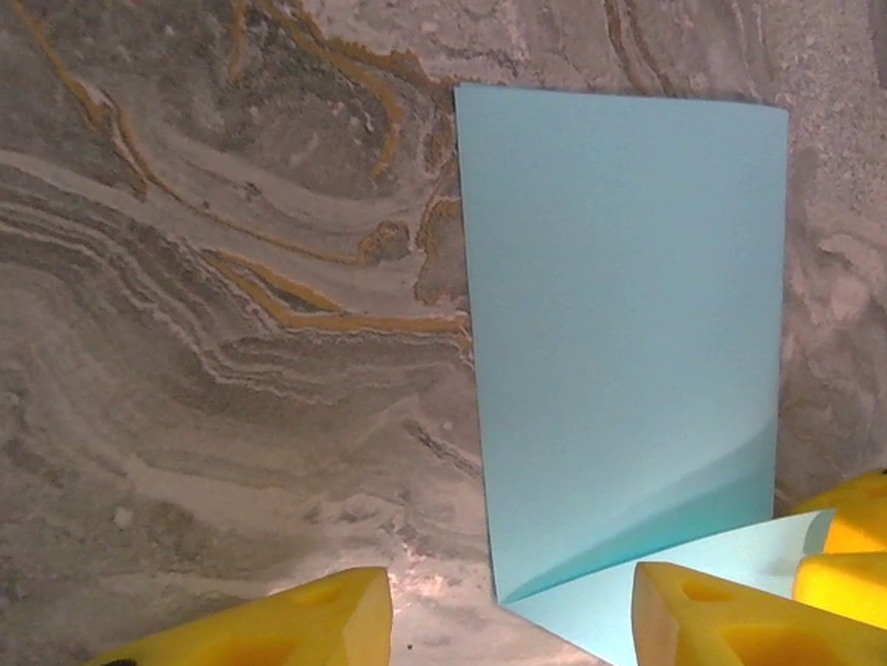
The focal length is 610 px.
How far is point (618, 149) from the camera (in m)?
0.13
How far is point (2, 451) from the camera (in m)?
0.08
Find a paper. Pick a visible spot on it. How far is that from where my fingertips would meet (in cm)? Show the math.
Where the fingertips would meet: at (508, 597), depth ~ 9.3 cm
Paper: at (626, 216), depth ~ 13.2 cm
Forward = object depth - fingertip depth = 13.2 - 9.3 = 3.9 cm
Right of the fingertips ~ 2.6 cm
Down from the fingertips ~ -6.9 cm
Total distance = sqrt(forward**2 + right**2 + down**2) = sqrt(3.9**2 + 2.6**2 + (-6.9)**2) = 8.3 cm
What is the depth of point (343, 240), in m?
0.10
